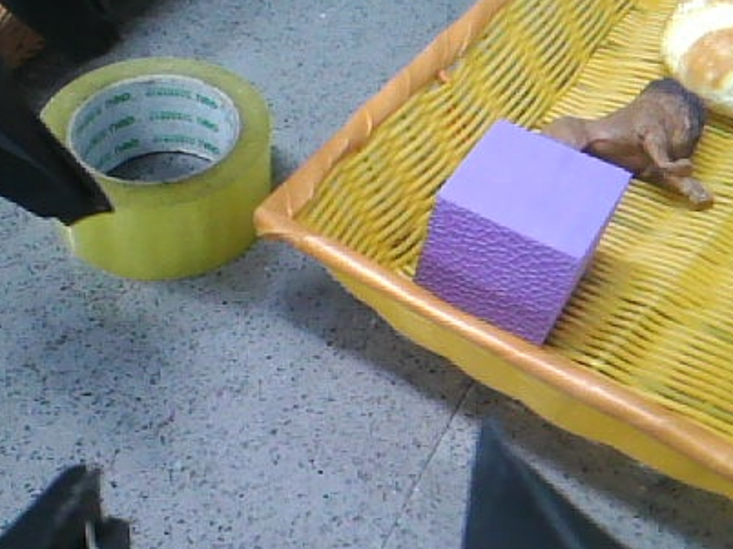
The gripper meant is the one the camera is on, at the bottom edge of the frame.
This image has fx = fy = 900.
**Question:** How far away along the pointing direction is the squat translucent yellow tape roll seen at column 163, row 112 from the gripper fingertips? Reply in plain English.
**Answer:** Roughly 14.4 inches ahead of the tips.

